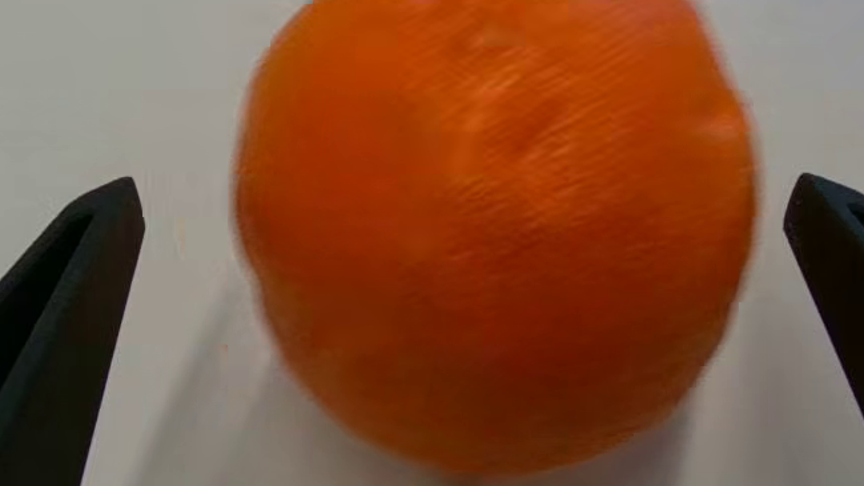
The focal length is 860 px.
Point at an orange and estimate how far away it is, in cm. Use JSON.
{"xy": [495, 189], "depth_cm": 9.2}
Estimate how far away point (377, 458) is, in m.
0.149
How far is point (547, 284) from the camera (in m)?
0.093
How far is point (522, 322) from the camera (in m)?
0.094
